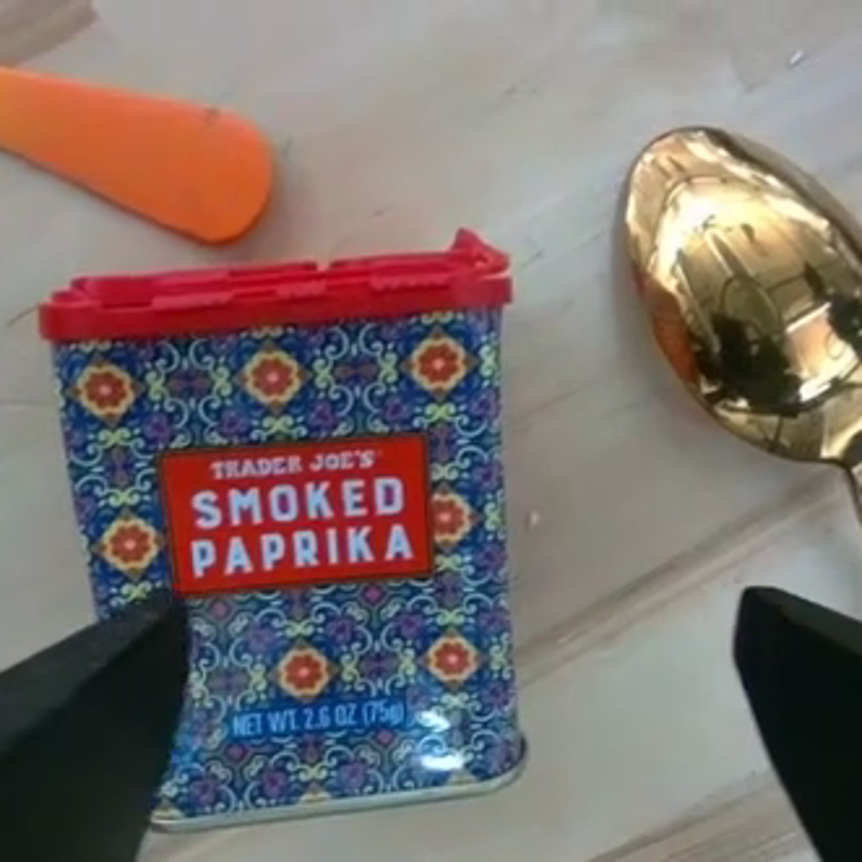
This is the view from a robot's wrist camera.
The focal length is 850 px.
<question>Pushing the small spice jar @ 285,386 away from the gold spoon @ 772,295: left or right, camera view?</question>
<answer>left</answer>
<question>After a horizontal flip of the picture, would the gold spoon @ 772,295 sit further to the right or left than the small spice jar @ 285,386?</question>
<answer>left</answer>
